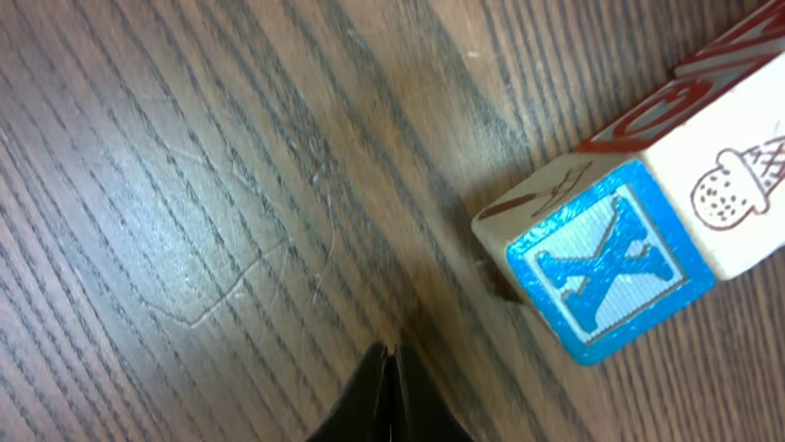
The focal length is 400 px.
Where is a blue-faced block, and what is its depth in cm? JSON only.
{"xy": [611, 270], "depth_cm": 7.3}
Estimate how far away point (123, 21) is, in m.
0.094
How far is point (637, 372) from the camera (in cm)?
10.8
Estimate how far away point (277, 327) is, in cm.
10.8
